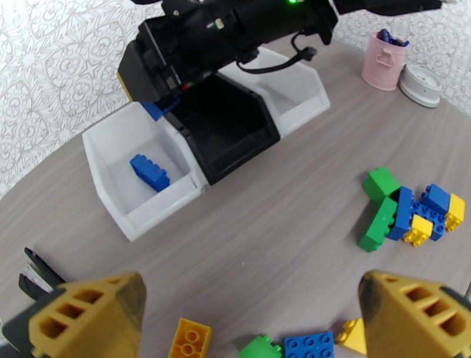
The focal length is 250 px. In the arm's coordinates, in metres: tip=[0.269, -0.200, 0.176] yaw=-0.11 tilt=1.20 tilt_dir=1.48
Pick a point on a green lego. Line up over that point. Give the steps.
Green lego: pixel (373, 239)
Where the gripper would land: (256, 325)
Offset right in the picture ≈ 0.131 m
Offset up in the picture ≈ 0.077 m
Picture right, in the arm's axes = (cos(yaw), sin(yaw)) = (cos(-0.11), sin(-0.11)) = (0.994, -0.110)
Picture up, in the arm's axes = (-sin(yaw), cos(yaw)) = (0.110, 0.994)
Move = offset right × picture right + offset up × picture up = 0.131 × (0.994, -0.110) + 0.077 × (0.110, 0.994) = (0.139, 0.062) m
New position = tip + move = (0.269, -0.200) + (0.139, 0.062) = (0.408, -0.138) m
Distance to move = √(0.139² + 0.062²) = 0.152 m
Lined up before moving (within 0.02 m)? 0.152 ≥ 0.02, so no
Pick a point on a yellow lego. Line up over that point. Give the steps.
Yellow lego: pixel (421, 226)
Where the gripper would land: (256, 325)
Offset right in the picture ≈ 0.203 m
Offset up in the picture ≈ 0.081 m
Picture right, in the arm's axes = (cos(yaw), sin(yaw)) = (cos(-0.11), sin(-0.11)) = (0.994, -0.110)
Picture up, in the arm's axes = (-sin(yaw), cos(yaw)) = (0.110, 0.994)
Move = offset right × picture right + offset up × picture up = 0.203 × (0.994, -0.110) + 0.081 × (0.110, 0.994) = (0.211, 0.058) m
New position = tip + move = (0.269, -0.200) + (0.211, 0.058) = (0.480, -0.142) m
Distance to move = √(0.211² + 0.058²) = 0.219 m
Lined up before moving (within 0.02 m)? 0.219 ≥ 0.02, so no
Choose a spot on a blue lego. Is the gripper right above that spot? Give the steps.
Blue lego: pixel (149, 172)
Where the gripper would land: (256, 325)
Offset right in the picture ≈ -0.141 m
Offset up in the picture ≈ 0.188 m
Picture right, in the arm's axes = (cos(yaw), sin(yaw)) = (cos(-0.11), sin(-0.11)) = (0.994, -0.110)
Picture up, in the arm's axes = (-sin(yaw), cos(yaw)) = (0.110, 0.994)
Move = offset right × picture right + offset up × picture up = -0.141 × (0.994, -0.110) + 0.188 × (0.110, 0.994) = (-0.119, 0.202) m
New position = tip + move = (0.269, -0.200) + (-0.119, 0.202) = (0.150, 0.002) m
Distance to move = √((-0.119)² + 0.202²) = 0.234 m
Lined up (within 0.02 m)? 0.234 ≥ 0.02, so no
